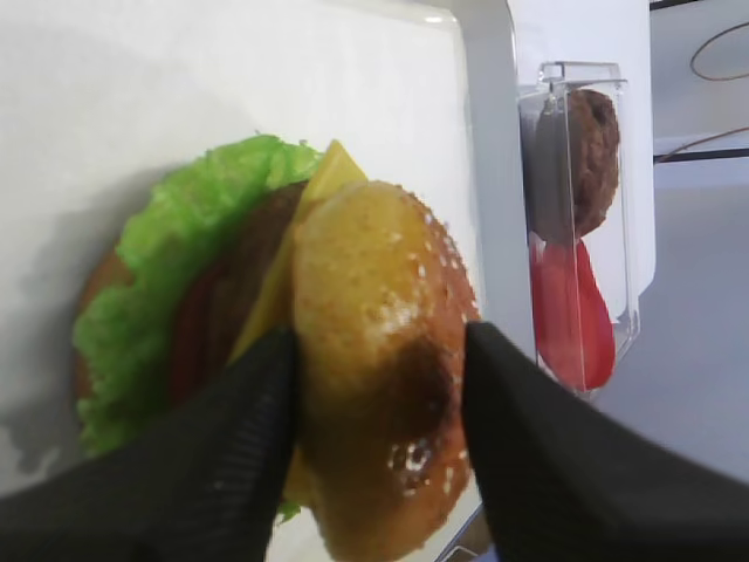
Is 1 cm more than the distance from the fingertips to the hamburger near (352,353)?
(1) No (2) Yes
1
